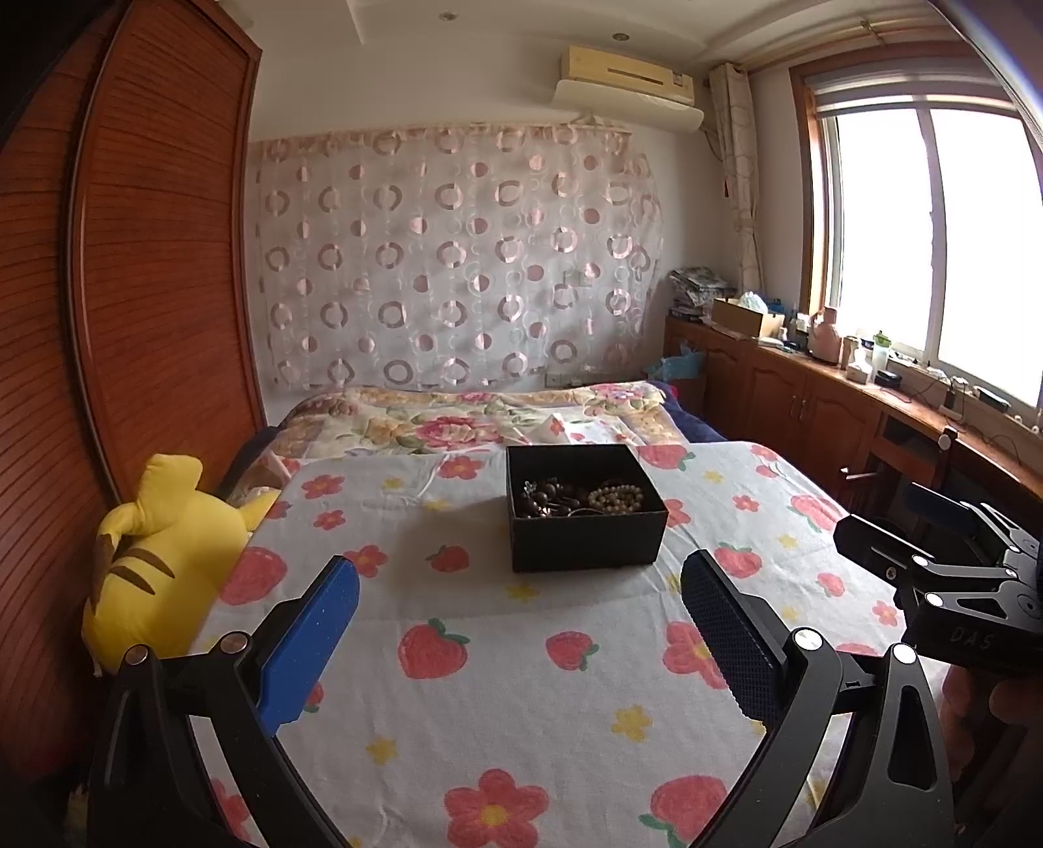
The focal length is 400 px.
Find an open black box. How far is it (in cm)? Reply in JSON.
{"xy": [586, 550], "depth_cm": 31.5}
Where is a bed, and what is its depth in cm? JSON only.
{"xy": [495, 704], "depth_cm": 21.1}
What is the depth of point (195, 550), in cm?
45.6
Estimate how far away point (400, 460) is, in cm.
50.0
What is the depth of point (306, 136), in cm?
144.1
